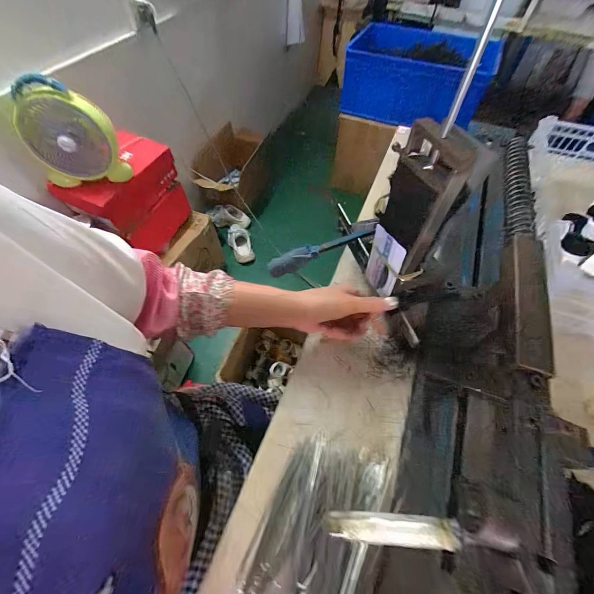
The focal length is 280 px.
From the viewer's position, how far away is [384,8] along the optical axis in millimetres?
1274

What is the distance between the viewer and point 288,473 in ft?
1.082

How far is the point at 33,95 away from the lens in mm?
668

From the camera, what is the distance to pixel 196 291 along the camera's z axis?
1.111ft

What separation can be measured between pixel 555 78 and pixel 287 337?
7.050ft

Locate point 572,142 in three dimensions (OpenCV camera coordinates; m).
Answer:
(0.509, -0.285, 0.508)

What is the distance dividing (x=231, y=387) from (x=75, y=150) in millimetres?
796

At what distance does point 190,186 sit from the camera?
1.379 meters

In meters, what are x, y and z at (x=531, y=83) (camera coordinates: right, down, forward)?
(1.453, -1.321, 1.705)

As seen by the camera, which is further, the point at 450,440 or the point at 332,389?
the point at 332,389

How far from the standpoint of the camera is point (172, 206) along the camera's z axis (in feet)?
3.473

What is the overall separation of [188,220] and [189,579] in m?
1.066

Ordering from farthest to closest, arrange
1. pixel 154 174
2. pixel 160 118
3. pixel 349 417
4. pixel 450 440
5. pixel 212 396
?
pixel 160 118
pixel 154 174
pixel 212 396
pixel 349 417
pixel 450 440

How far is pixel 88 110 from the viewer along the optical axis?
70.5cm

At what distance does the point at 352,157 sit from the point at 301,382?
1.333 m

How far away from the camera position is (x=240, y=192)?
1372mm

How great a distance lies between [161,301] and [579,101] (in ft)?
7.268

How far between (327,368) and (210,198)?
1.267 meters

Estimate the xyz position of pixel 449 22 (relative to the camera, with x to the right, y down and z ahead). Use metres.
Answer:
(0.604, -1.086, 1.089)

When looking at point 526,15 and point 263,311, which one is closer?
point 263,311

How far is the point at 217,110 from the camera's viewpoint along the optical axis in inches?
43.07

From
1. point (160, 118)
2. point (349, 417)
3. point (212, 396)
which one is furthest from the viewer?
point (160, 118)
